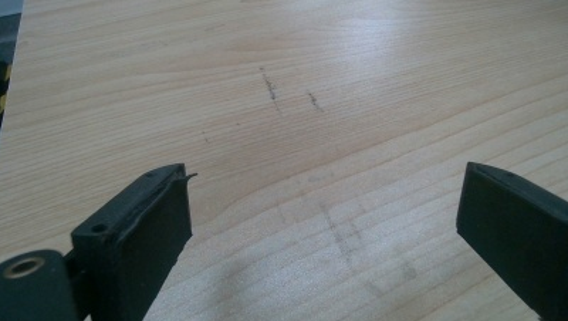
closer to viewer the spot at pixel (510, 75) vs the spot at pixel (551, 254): the spot at pixel (551, 254)
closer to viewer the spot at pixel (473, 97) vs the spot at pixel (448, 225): the spot at pixel (448, 225)
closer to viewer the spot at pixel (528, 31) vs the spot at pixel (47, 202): the spot at pixel (47, 202)
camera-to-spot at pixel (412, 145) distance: 0.16 m
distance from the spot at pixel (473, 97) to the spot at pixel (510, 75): 0.03 m
